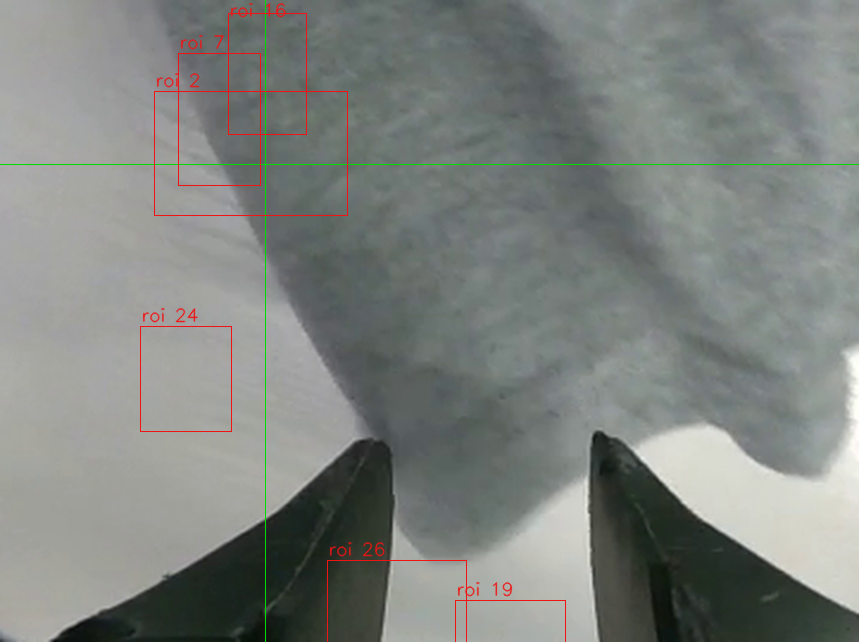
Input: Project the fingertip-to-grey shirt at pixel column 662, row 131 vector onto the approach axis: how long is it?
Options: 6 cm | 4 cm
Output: 4 cm
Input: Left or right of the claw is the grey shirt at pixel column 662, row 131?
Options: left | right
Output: right
